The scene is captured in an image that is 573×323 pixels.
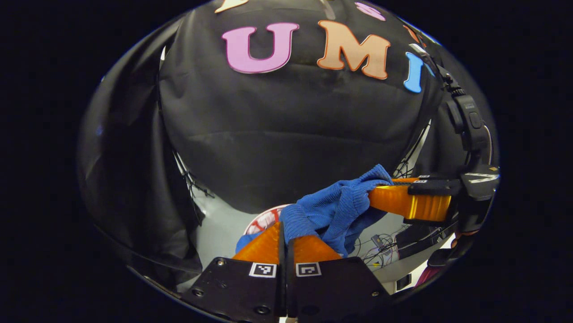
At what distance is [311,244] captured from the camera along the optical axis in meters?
0.094

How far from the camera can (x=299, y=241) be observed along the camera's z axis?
0.098 meters

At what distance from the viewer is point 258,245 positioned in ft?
0.305

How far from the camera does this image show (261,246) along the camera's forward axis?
9.1 centimetres

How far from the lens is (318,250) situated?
8.5 cm

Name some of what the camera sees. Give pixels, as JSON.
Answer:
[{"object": "round white laundry hamper", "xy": [264, 220]}, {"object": "blue knitted cloth garment", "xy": [333, 208]}]

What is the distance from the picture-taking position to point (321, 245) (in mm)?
92

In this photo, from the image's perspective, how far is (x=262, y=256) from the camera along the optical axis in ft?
0.260

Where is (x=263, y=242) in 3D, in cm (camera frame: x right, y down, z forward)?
(-1.8, 7.0, 9.8)

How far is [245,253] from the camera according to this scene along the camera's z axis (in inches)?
3.16

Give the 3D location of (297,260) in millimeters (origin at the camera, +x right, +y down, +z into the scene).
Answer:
(8, 71, 74)
